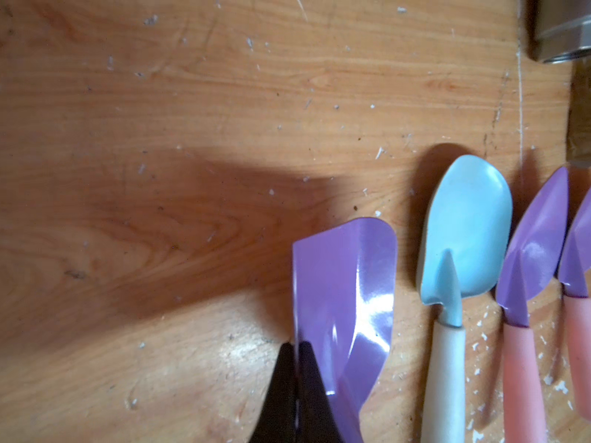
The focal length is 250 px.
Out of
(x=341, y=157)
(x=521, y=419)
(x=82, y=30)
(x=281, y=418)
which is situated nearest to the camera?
(x=281, y=418)

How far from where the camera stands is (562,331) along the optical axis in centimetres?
24.5

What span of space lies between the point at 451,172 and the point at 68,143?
0.182 m

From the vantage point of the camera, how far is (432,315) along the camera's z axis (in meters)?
0.172

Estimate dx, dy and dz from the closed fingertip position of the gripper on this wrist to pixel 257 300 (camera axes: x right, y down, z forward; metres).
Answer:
(-0.018, -0.012, 0.026)

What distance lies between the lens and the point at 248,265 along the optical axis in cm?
11.9

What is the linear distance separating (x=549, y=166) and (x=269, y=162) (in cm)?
23.2

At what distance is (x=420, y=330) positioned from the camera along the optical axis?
17.0 centimetres

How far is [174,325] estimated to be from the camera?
11.0 centimetres

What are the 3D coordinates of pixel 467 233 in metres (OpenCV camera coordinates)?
(0.114, 0.007, 0.166)

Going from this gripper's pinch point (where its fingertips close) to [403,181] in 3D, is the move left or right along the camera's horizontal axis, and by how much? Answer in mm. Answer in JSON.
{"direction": "right", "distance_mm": 64}

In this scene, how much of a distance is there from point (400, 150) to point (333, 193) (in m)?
0.049

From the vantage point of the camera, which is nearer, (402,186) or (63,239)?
(63,239)

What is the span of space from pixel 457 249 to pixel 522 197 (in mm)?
80

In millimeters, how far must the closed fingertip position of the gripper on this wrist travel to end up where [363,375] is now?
54

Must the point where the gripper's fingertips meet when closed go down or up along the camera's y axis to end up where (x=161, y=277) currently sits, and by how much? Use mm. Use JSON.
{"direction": "up", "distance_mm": 26}

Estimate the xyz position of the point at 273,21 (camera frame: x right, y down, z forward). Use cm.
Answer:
(-0.9, -8.2, 10.7)

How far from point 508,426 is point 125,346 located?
0.271m

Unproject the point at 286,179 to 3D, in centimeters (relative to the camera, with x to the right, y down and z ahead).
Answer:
(-0.4, -1.9, 11.9)

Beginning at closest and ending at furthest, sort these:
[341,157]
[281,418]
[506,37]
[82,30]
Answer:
[281,418] < [82,30] < [341,157] < [506,37]

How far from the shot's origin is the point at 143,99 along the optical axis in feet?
0.308

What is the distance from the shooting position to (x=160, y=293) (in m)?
0.106

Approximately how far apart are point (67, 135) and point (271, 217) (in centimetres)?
8.2

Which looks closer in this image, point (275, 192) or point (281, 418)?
point (281, 418)

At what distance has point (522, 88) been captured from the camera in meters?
0.173

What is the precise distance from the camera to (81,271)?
0.311 ft
